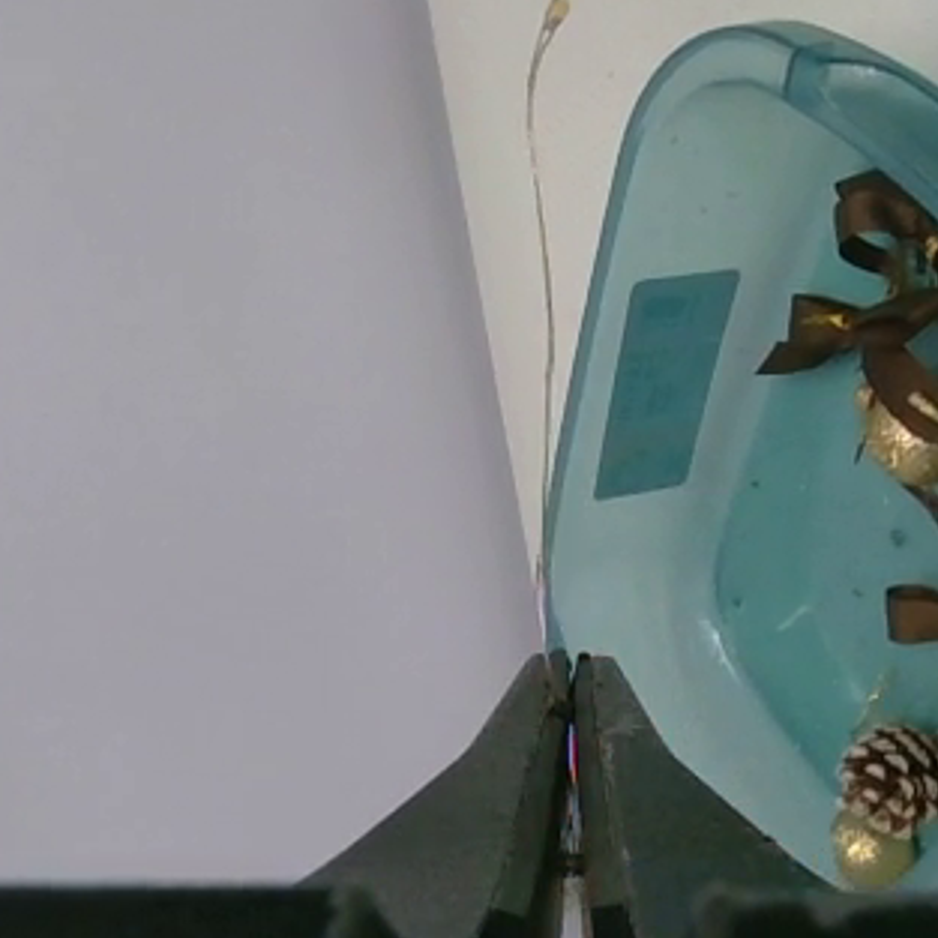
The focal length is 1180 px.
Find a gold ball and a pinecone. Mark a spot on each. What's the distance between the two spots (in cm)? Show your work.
Gold ball: at (873, 861), depth: about 50.1 cm
Pinecone: at (900, 786), depth: about 46.2 cm
Gap in the image plane: about 4.0 cm
Depth gap = 50.1 - 46.2 = 3.9 cm
Straight-line distance = sqrt(gap in the image plane^2 + depth gap^2) = sqrt(4.0^2 + 3.9^2) = 5.6 cm
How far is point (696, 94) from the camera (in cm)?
38.4
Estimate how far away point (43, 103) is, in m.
0.66
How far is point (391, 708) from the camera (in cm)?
80.3
